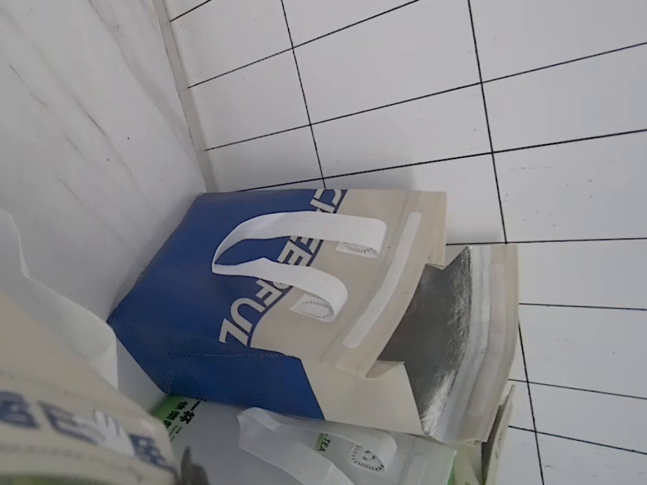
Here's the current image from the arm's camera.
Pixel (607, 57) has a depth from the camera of 41.6 centimeters.
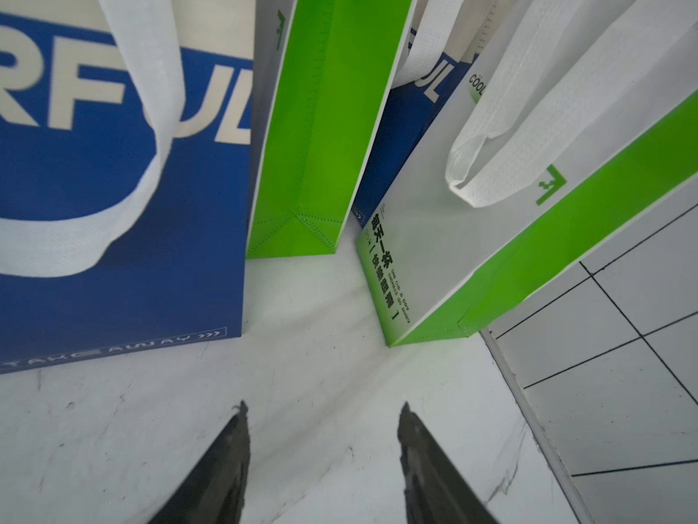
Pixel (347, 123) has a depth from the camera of 20.5 centimeters.
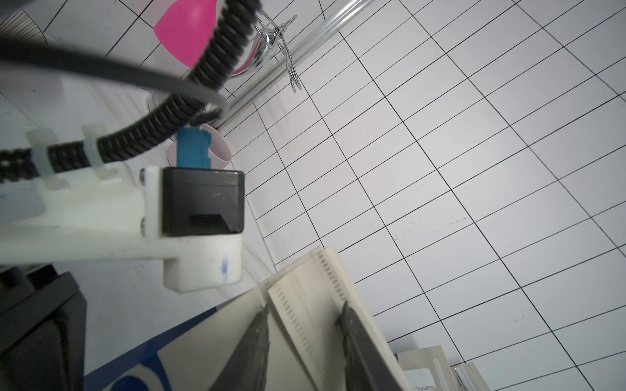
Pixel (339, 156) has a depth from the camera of 59.8 centimeters.
